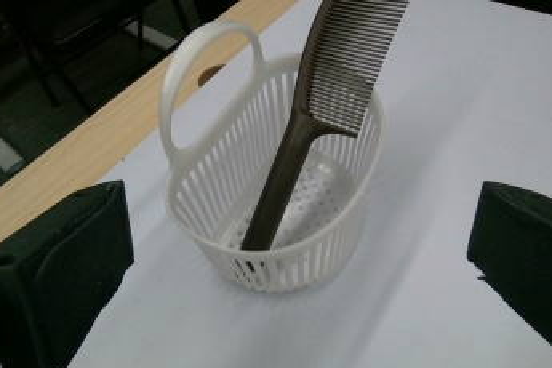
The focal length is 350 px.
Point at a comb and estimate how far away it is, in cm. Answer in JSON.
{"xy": [354, 28], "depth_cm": 19.6}
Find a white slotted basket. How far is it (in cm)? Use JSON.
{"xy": [220, 167], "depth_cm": 22.2}
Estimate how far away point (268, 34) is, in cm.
40.0
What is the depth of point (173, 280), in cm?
24.7
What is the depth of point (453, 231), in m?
0.25
